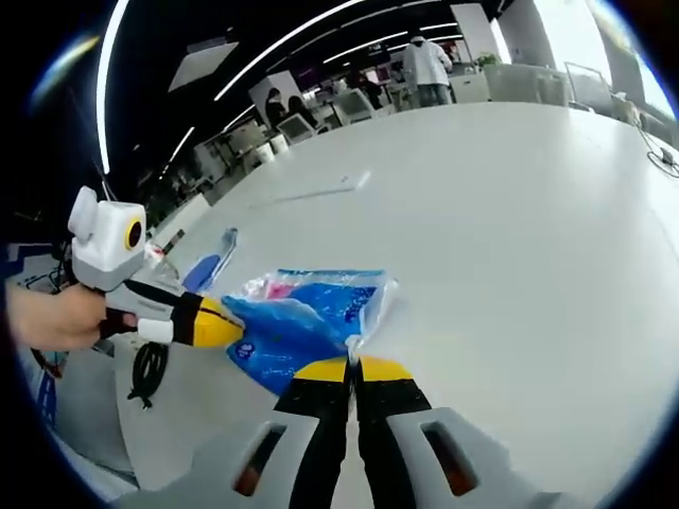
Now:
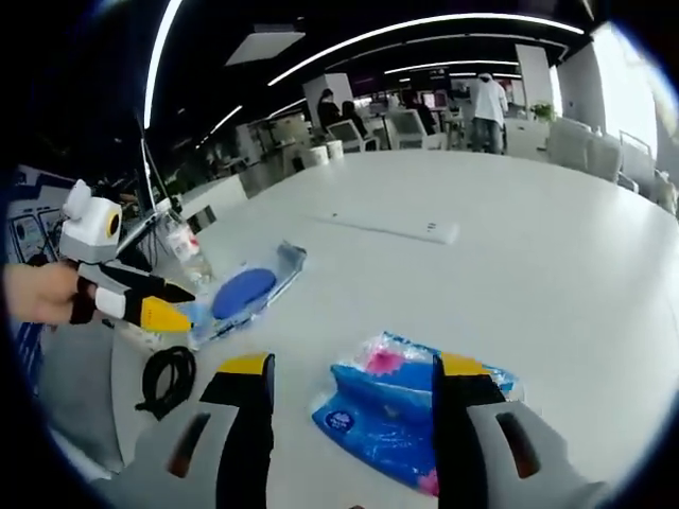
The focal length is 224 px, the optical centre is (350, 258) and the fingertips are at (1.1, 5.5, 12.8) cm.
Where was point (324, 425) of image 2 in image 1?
[234, 356]
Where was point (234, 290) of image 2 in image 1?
[192, 279]
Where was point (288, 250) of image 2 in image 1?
[227, 234]
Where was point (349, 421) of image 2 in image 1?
[251, 349]
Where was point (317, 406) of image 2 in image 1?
[230, 342]
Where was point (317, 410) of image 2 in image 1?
[230, 346]
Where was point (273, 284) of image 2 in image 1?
[216, 264]
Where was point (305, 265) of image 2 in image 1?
[239, 241]
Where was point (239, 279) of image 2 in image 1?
[194, 270]
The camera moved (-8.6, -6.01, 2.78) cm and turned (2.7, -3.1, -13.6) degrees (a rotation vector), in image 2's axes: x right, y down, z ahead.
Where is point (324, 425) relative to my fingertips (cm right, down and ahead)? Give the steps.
Match in image 1: (234, 356)
Lens distortion: too large to triangulate
Estimated depth ≈ 13.6 cm
Right of the camera ≈ -2.0 cm
Down from the camera ≈ 12.8 cm
Offset = (right, down, depth) - fingertips = (-2.0, 12.8, 13.6) - (1.1, 5.5, 12.8) = (-3.1, 7.3, 0.8) cm
Between the fingers? no
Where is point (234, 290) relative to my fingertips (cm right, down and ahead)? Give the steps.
Match in image 1: (192, 279)
Lens distortion: too large to triangulate
Estimated depth ≈ 30.0 cm
Right of the camera ≈ -17.1 cm
Down from the camera ≈ 4.7 cm
Offset = (right, down, depth) - fingertips = (-17.1, 4.7, 30.0) - (1.1, 5.5, 12.8) = (-18.2, -0.8, 17.2) cm
Between the fingers? no
